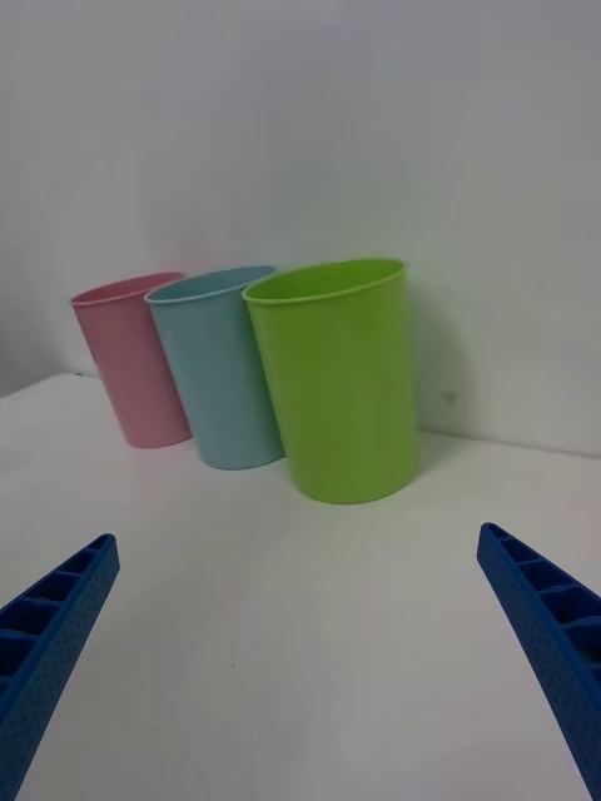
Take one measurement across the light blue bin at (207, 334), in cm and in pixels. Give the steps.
True span ≈ 25.9 cm
Opposite edges: (209, 273), (218, 467)
Span in the image = √((218 − 209)² + (467 − 273)²) = 194 px
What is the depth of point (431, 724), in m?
0.301
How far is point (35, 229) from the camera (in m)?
0.955
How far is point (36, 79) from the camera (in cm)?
76.4
